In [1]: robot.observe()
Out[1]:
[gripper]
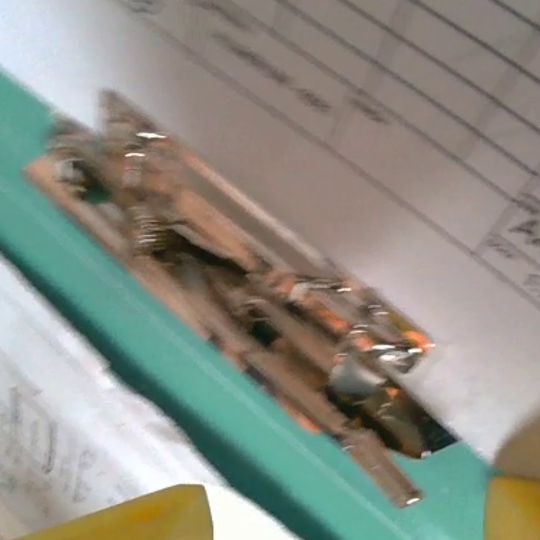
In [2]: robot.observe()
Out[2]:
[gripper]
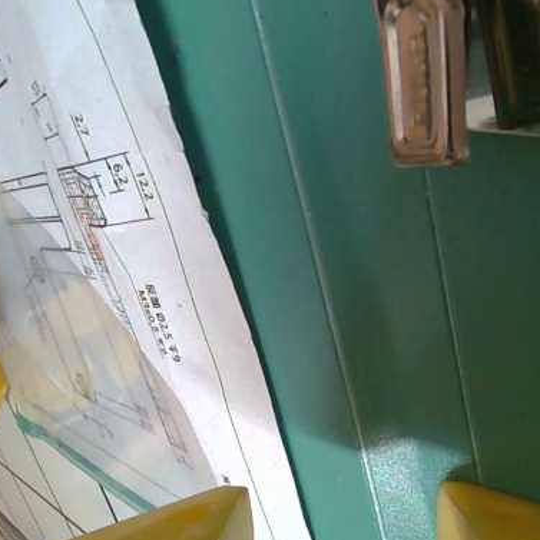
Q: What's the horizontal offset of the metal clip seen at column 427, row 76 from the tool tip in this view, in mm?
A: right: 7 mm
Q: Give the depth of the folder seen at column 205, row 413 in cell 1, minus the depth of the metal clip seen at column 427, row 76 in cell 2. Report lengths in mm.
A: 81 mm
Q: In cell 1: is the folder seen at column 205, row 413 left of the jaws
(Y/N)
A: Y
